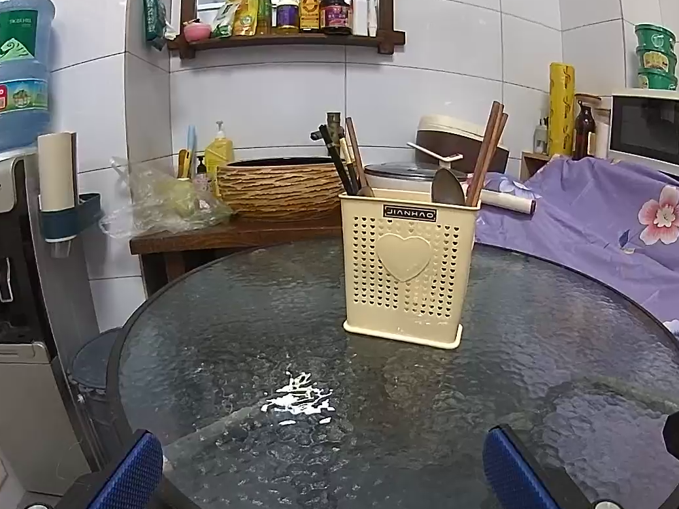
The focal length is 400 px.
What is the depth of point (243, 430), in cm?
31.3
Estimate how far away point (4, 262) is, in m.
0.668
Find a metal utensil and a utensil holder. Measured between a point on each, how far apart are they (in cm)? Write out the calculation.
Metal utensil: pixel (446, 189), depth ≈ 40.6 cm
Utensil holder: pixel (406, 245), depth ≈ 38.9 cm
Difference in the image plane ≈ 8.4 cm
Depth difference = 40.6 - 38.9 = 1.7 cm
Total distance = sqrt(difference in the image plane^2 + depth difference^2) = sqrt(8.4^2 + 1.7^2) = 8.6 cm
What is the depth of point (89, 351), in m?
0.902
